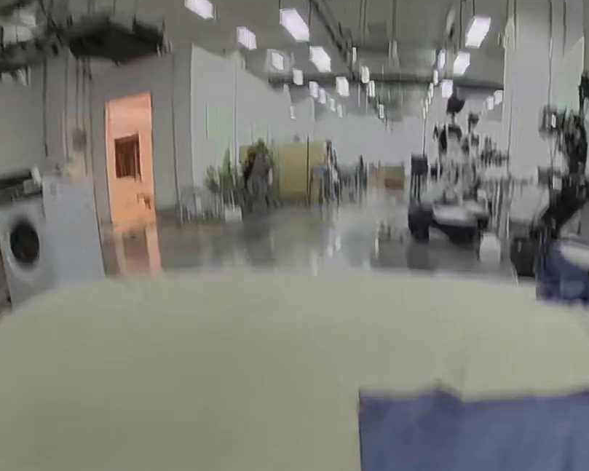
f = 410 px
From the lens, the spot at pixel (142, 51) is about 713.7 cm away.
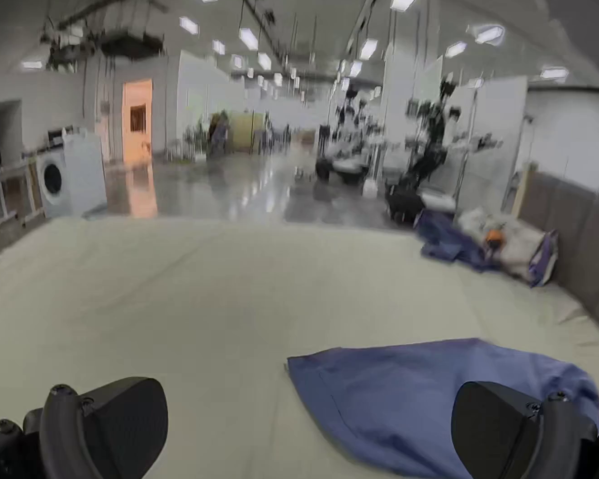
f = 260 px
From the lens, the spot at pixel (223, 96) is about 593.8 cm away.
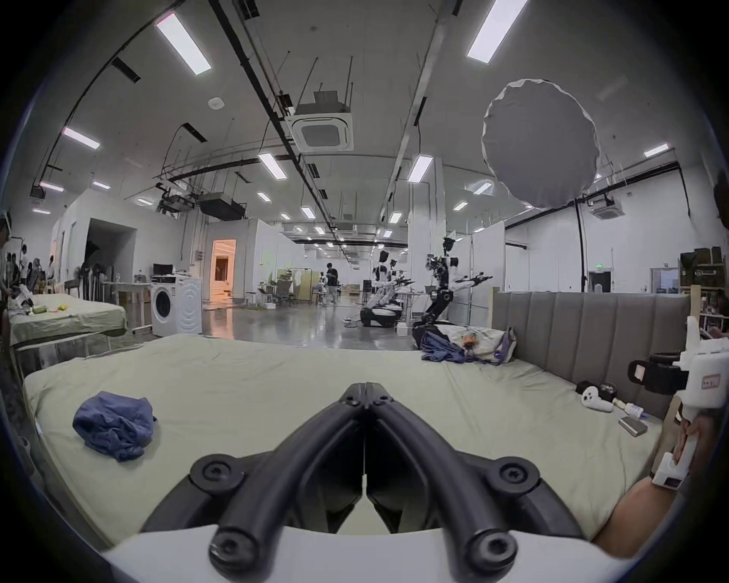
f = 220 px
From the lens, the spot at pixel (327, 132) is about 285.1 cm away.
